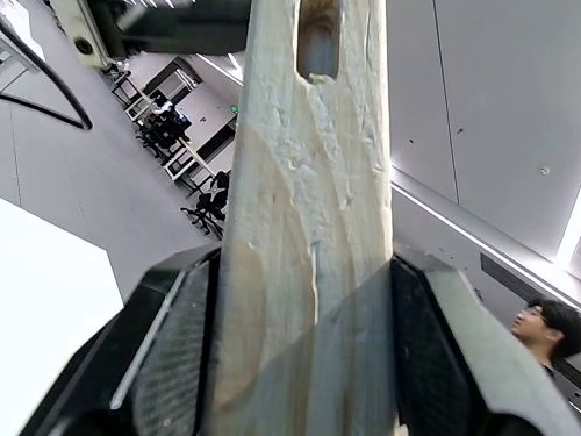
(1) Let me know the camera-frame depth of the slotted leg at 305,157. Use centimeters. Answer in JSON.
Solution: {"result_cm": 8.8}
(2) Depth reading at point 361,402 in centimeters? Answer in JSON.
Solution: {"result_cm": 7.2}
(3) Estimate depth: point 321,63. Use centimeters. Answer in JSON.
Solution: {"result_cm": 9.7}
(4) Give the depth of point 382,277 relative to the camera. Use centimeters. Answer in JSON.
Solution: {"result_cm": 8.1}
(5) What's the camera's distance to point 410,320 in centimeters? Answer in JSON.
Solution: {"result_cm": 7.2}
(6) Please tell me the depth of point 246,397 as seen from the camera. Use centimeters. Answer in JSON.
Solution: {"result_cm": 7.3}
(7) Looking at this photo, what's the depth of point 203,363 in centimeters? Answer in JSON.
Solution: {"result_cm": 7.6}
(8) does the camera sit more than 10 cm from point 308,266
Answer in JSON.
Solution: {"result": false}
